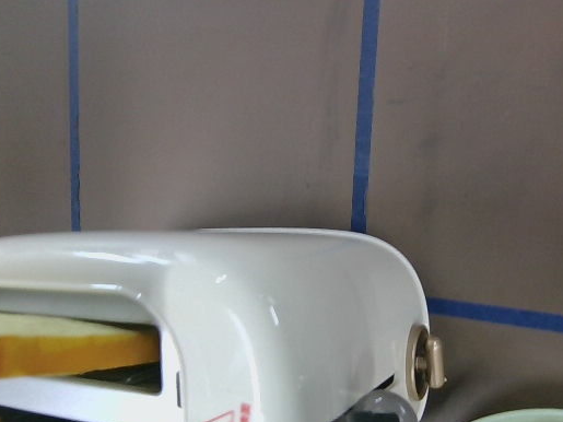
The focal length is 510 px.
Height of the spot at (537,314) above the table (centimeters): 0
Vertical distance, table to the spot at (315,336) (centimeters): 15
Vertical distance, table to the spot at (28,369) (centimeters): 19
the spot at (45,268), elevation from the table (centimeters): 16
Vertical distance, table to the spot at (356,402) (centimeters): 13
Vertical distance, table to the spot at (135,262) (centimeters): 16
